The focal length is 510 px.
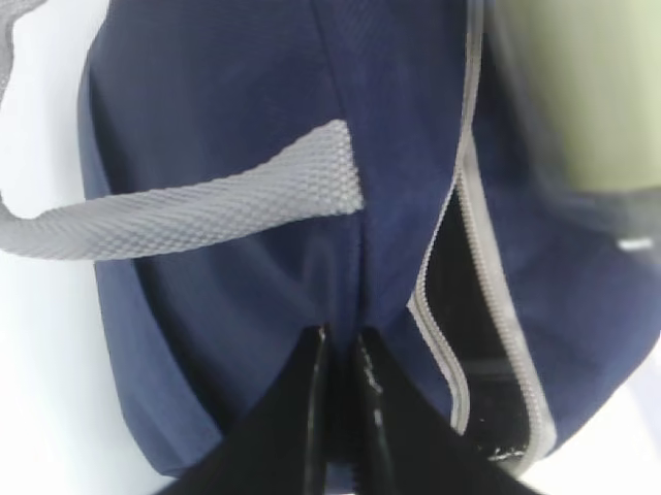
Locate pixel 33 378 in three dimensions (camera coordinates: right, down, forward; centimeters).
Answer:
(-12.4, 6.2, 21.4)

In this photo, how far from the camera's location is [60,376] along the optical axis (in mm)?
219

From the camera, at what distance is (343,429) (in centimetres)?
10.2

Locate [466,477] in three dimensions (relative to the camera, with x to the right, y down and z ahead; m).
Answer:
(0.018, 0.033, 0.067)

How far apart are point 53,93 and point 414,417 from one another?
9.68 inches

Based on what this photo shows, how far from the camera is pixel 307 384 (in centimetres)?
9.7

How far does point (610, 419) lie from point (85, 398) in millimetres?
342

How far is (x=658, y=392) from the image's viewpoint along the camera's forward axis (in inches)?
15.59

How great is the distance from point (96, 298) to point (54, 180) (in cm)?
5.9

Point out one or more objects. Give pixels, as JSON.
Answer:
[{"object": "open zipper", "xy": [450, 341]}]

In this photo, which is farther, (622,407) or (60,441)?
(622,407)

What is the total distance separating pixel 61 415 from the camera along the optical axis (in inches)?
8.48

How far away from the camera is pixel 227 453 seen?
75mm

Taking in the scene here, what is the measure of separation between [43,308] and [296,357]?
170 mm

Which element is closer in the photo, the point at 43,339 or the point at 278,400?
the point at 278,400

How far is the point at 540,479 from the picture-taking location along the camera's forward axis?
32.2cm

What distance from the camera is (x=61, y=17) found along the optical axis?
266 millimetres

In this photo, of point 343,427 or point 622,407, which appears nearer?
point 343,427
